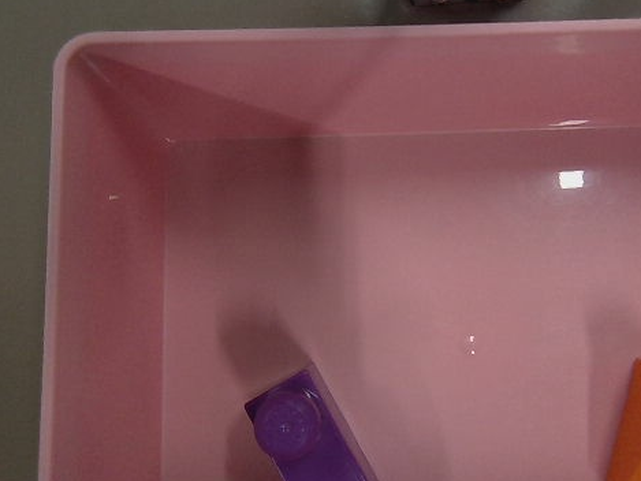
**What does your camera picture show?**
It shows the corner of a pink tray with a purple toy block and part of an orange object inside it.

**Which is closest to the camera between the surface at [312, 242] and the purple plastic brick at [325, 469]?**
The purple plastic brick at [325, 469].

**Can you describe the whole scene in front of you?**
I'm looking down into a shiny pink plastic tray on a grey surface. A purple toy block with a round stud lies near the bottom of the view, and part of an orange object shows at the right edge. A bit of something dark is visible at the top, outside the tray.

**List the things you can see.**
Pink tray, purple block, orange object, dark object

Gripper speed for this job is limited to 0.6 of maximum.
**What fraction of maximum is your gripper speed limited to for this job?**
My gripper speed is limited to 0.6 of maximum.

